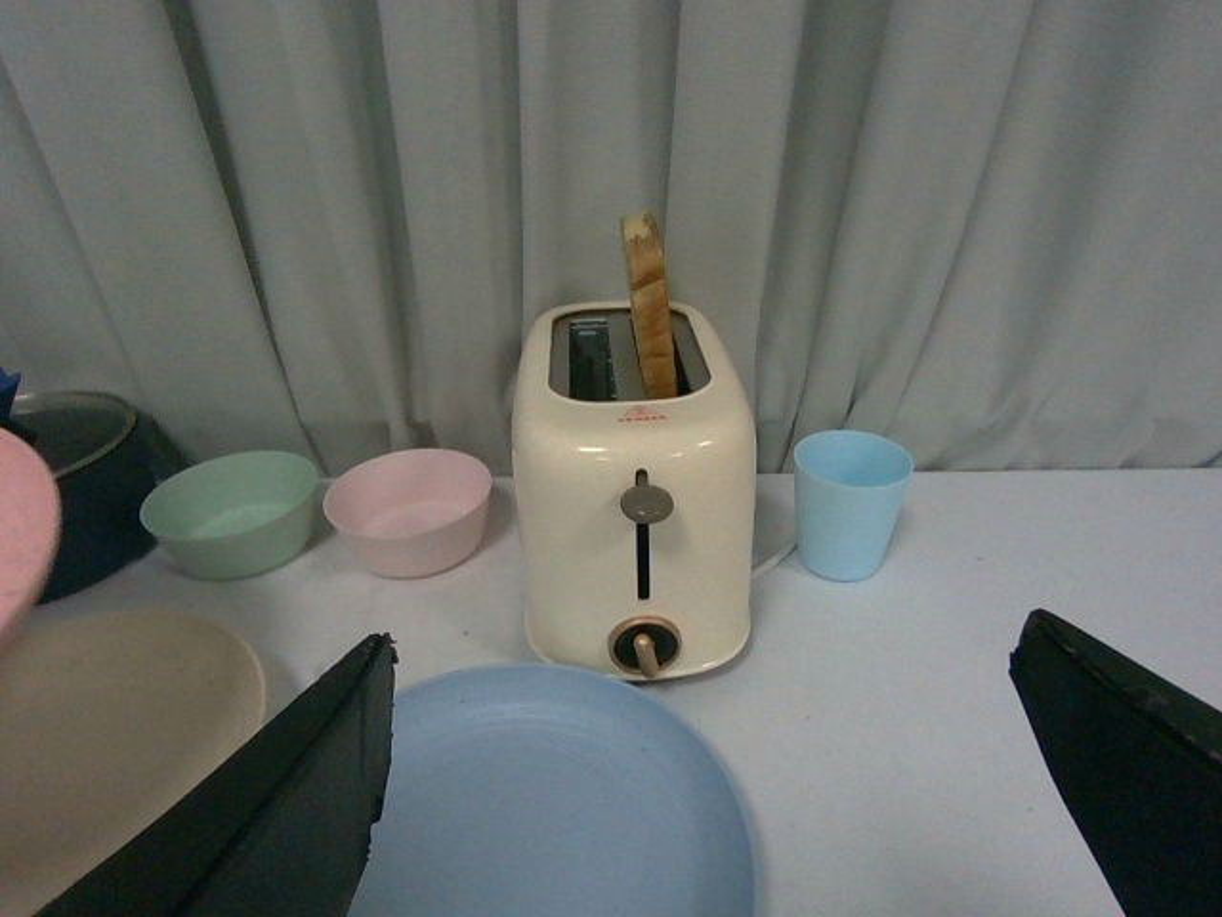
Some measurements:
Q: I'm curious how long the cream toaster is. Use millimeters. Leave out the unit.
A: 193
Q: Estimate how far from the lens the blue plate at (548, 791) is. Use millimeters. Leave out the unit.
A: 371
Q: I'd like to know the width of the cream toaster. Use millimeters. Leave out the unit.
A: 120
